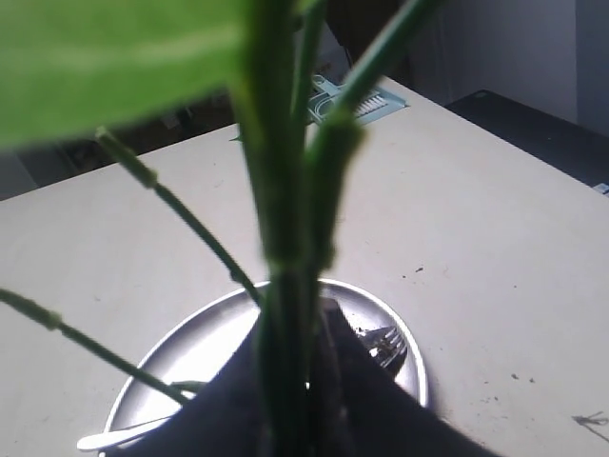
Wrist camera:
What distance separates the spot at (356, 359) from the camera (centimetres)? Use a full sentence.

The estimated depth of the spot at (356, 359) from the camera is 8.7 centimetres.

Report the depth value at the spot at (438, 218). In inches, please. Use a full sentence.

The z-distance from the camera to the spot at (438, 218) is 14.3 inches.

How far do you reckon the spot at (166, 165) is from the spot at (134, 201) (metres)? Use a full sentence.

In the real scene, the spot at (166, 165) and the spot at (134, 201) are separated by 0.083 metres, point to point.

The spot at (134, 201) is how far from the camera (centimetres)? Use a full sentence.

From the lens, the spot at (134, 201) is about 54.8 centimetres away.

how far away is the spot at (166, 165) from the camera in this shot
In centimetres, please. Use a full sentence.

The spot at (166, 165) lies at roughly 61.3 centimetres from the camera.

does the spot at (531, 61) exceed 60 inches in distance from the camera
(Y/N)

N.

